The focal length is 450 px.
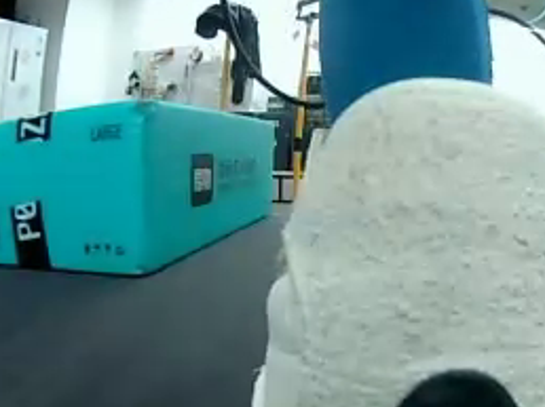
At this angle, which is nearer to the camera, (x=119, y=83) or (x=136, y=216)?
(x=136, y=216)

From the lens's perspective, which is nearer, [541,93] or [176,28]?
[541,93]

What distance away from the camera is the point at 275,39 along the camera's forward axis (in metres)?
3.251

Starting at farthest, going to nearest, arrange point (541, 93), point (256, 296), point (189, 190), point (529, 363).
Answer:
1. point (541, 93)
2. point (189, 190)
3. point (256, 296)
4. point (529, 363)

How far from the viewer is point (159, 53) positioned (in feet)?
11.513

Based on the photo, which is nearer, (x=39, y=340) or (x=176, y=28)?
(x=39, y=340)

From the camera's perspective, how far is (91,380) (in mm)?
208

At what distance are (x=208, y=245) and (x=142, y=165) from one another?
0.161 meters

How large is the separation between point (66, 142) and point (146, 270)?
153mm

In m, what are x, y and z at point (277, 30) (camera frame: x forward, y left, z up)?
(3.242, 0.034, 1.317)

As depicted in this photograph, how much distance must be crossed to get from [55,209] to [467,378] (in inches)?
17.49

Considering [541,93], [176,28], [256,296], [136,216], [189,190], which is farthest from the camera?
[176,28]

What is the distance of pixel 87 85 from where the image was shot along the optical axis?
346.4 centimetres

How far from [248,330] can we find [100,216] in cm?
21.3

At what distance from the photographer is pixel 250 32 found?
2.595m

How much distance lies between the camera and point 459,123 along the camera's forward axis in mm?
63

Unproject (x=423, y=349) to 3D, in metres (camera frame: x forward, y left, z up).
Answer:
(0.062, -0.022, -0.022)

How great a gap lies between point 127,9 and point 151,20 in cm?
30.3

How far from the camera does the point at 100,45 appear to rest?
3515 millimetres

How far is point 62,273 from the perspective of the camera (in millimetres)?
425

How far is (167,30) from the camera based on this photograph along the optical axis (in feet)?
11.436

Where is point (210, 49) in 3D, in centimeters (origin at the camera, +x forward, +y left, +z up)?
(330.3, 53.9, 118.5)

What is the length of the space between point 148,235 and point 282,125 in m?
2.559
